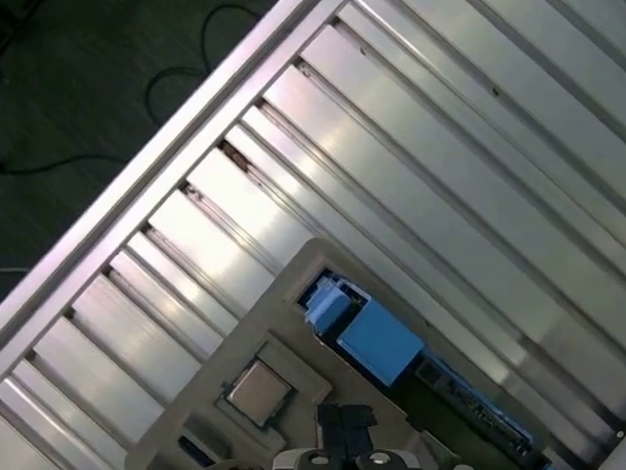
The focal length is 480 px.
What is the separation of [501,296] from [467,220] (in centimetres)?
5.9

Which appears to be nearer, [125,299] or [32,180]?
[125,299]

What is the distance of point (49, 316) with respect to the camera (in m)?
0.332

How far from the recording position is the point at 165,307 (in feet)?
1.102

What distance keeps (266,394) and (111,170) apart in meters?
1.010

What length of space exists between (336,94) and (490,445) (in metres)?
0.251

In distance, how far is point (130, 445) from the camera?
1.087 ft

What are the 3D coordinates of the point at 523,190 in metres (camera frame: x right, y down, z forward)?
(0.151, -0.032, 0.345)

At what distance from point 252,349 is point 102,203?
146 mm

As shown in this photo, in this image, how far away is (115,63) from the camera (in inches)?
46.49

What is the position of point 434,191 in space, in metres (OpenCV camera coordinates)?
(0.087, -0.031, 0.344)

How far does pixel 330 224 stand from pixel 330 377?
10.5 cm

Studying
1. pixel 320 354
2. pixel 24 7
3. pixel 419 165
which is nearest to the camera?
pixel 320 354

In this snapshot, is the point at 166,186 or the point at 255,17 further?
the point at 255,17

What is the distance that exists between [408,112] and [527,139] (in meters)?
0.088

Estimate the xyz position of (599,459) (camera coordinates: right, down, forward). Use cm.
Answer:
(20.3, 15.9, 33.6)

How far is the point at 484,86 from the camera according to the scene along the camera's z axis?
351mm

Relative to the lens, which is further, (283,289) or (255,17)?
(255,17)

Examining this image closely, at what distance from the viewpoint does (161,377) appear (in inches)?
13.12

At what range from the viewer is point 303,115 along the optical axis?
1.129 feet

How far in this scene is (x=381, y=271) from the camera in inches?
13.32

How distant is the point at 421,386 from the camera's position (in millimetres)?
181

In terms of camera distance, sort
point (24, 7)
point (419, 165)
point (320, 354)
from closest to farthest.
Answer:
1. point (320, 354)
2. point (419, 165)
3. point (24, 7)
